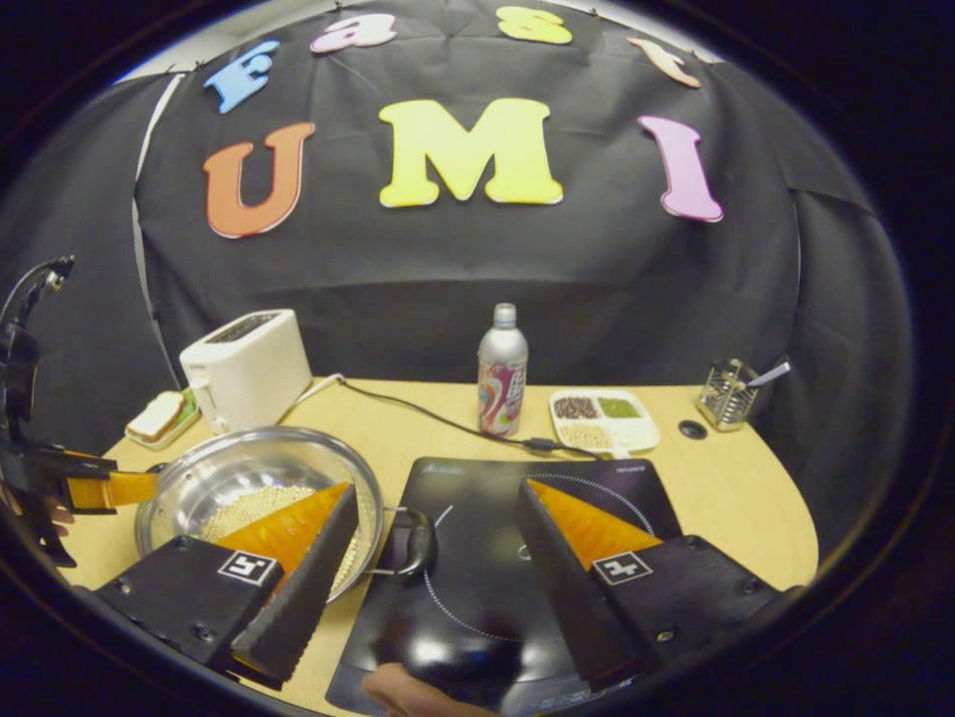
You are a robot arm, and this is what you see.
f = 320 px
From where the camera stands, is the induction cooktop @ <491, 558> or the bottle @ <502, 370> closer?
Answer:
the induction cooktop
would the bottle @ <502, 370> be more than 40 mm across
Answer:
yes
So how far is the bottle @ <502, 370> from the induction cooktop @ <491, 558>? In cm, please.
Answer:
25.5 cm
